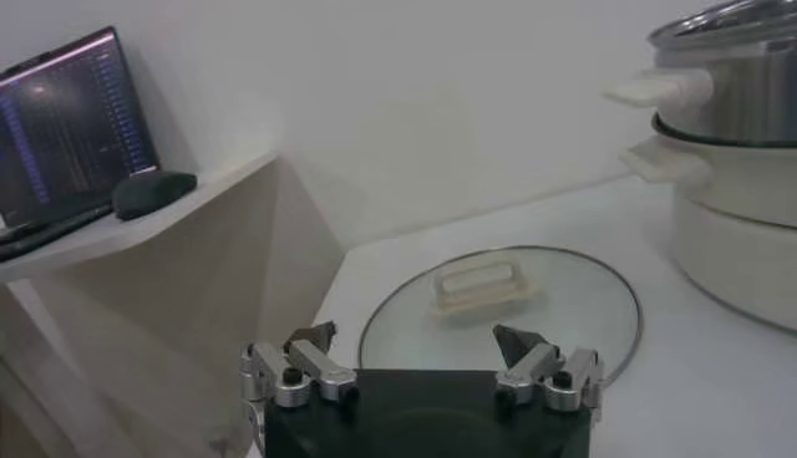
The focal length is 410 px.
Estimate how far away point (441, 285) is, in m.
0.406
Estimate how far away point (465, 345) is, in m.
0.392
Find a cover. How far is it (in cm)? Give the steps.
Pixel: (499, 314)
Edges: (382, 301), (641, 322)
Size in the image = √((641 - 382)² + (322 - 301)²) = 260 px
Real size ≈ 27.9 cm
Depth = focal length · real size / size in the image = 410 · 27.9 / 260 = 44.0 cm
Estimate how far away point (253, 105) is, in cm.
65.4
